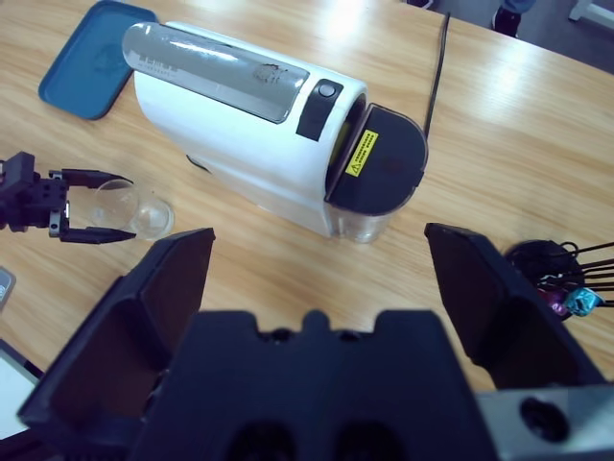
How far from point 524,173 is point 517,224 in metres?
0.08

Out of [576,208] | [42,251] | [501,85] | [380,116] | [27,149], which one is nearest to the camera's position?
[380,116]

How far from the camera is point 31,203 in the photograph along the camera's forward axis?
0.32m

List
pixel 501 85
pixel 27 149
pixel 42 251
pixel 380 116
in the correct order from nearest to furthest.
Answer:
1. pixel 380 116
2. pixel 501 85
3. pixel 42 251
4. pixel 27 149

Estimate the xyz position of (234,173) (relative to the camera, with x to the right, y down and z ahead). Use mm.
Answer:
(-86, -76, 305)

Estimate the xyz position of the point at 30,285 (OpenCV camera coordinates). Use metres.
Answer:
(-0.468, 0.068, 0.456)

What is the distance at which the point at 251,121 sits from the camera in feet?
0.74

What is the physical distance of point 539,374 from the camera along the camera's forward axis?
66 millimetres

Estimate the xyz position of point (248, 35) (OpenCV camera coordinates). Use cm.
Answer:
(-11.5, -36.2, 49.1)

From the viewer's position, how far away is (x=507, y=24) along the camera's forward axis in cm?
116.5

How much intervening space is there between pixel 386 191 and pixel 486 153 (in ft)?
0.87

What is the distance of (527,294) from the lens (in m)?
0.07

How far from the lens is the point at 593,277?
1.190 ft

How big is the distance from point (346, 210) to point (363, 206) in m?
0.01

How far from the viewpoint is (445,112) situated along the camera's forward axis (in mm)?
433

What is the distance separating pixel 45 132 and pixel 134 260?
0.32m

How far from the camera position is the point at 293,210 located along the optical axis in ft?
1.13

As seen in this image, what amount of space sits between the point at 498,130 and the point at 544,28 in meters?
1.36

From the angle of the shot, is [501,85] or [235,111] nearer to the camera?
[235,111]

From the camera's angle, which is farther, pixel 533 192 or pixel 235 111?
pixel 533 192

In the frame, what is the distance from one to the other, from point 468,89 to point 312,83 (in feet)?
1.13

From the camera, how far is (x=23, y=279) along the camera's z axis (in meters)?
0.46

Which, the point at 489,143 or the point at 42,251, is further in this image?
the point at 42,251
